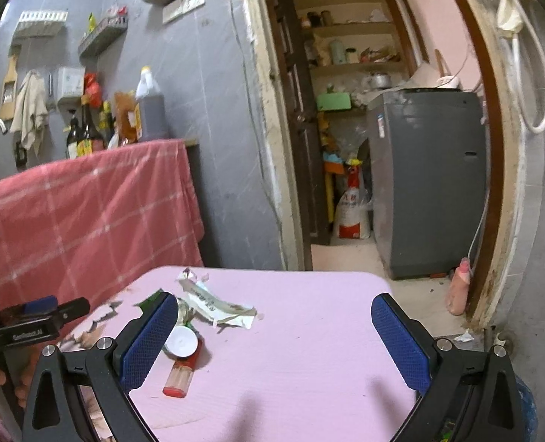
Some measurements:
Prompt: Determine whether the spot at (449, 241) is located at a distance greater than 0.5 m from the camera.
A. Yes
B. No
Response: A

